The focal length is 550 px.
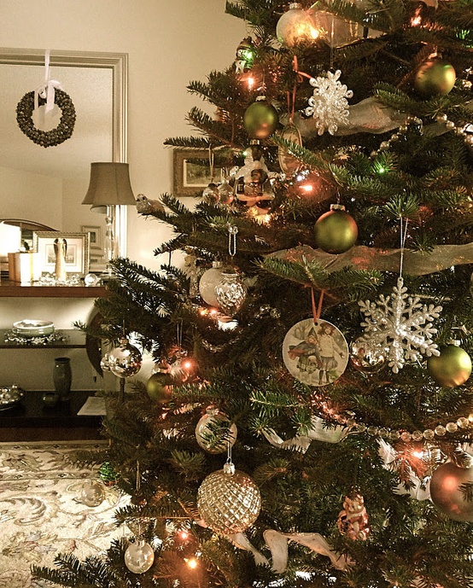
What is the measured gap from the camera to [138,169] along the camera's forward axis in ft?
9.36

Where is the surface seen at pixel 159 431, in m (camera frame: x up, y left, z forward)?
(-0.25, 0.14, 0.98)

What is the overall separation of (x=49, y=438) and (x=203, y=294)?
6.66 ft

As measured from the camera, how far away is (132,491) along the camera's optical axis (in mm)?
954

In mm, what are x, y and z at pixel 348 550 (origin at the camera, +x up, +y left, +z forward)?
(-393, -172, 841)

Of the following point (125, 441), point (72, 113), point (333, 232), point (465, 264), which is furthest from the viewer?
point (72, 113)

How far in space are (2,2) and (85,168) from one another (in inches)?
34.7

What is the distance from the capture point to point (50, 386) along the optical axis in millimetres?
3115

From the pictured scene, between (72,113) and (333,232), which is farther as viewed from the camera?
(72,113)

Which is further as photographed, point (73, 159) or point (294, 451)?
point (73, 159)

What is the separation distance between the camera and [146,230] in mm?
2869

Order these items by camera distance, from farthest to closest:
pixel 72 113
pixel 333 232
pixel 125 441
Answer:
1. pixel 72 113
2. pixel 125 441
3. pixel 333 232

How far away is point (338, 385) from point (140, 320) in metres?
0.39

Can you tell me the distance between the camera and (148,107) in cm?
283

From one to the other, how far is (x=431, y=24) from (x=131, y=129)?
89.4 inches

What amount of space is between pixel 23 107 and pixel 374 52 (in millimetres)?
2384

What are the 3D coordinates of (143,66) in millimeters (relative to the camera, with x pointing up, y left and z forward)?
(1159, 473, 2805)

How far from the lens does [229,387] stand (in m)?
0.85

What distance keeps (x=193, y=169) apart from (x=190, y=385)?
219 cm

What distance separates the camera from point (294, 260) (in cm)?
75

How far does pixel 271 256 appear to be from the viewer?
2.61ft

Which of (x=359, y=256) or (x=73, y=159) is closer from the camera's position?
(x=359, y=256)

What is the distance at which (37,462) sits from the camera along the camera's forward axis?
2.59 meters
